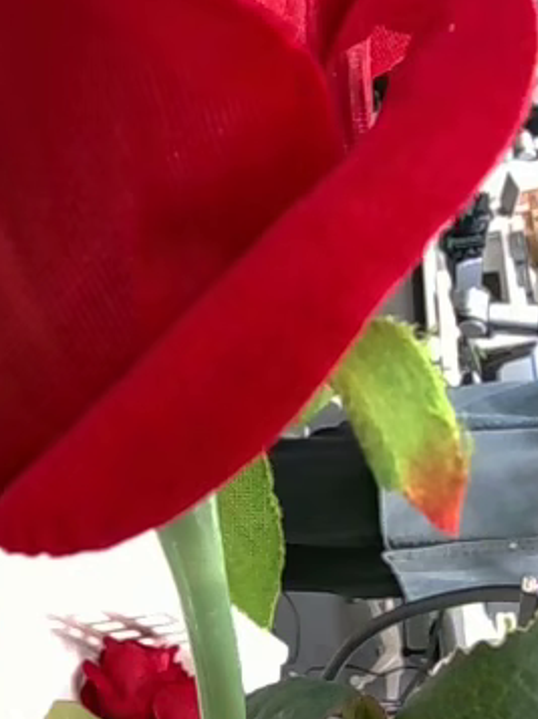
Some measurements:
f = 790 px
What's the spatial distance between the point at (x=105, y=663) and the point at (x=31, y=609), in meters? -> Roughly 0.113 meters in a straight line.
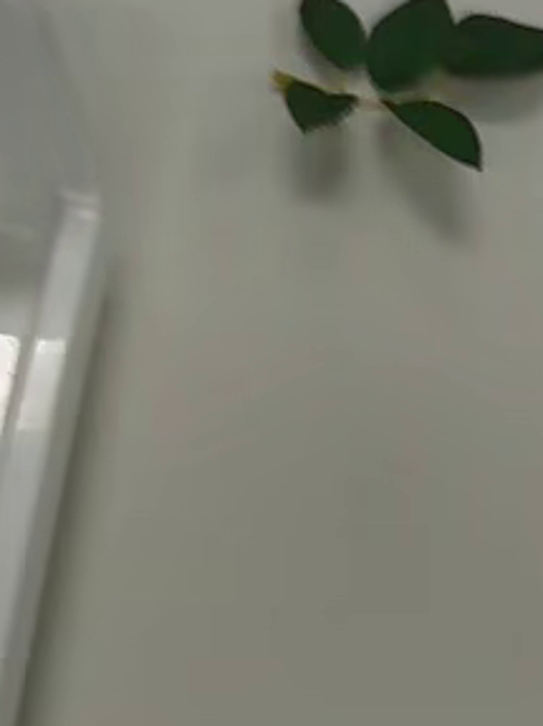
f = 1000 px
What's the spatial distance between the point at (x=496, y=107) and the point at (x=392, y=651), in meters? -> Roughly 0.238 meters in a straight line.
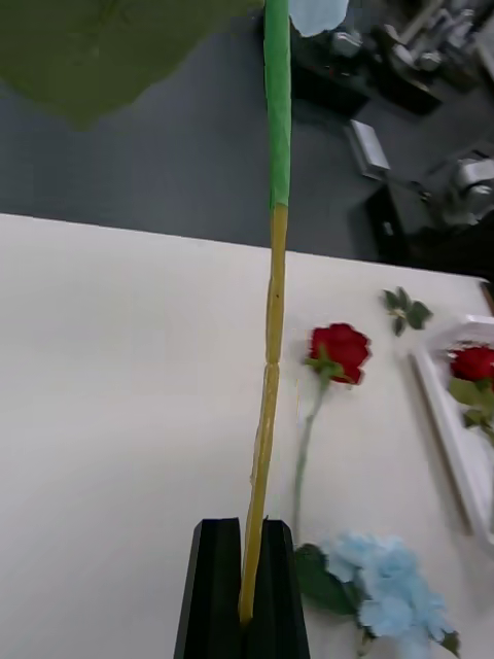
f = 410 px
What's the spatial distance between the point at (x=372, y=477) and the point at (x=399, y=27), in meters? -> Roughly 4.321 meters in a straight line.
